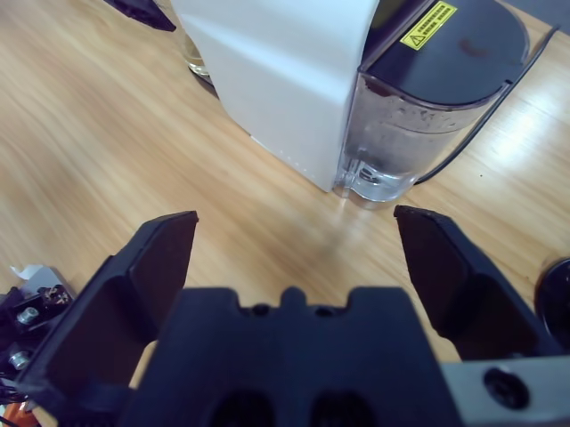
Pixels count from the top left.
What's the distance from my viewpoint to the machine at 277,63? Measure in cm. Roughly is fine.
Around 19 cm.
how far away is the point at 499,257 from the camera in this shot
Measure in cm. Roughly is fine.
28 cm, roughly.
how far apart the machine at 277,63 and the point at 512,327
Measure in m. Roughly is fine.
Close to 0.20 m.
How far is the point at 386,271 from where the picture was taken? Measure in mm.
Close to 280 mm.
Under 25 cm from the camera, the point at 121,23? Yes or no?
No
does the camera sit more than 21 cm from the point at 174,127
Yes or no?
Yes
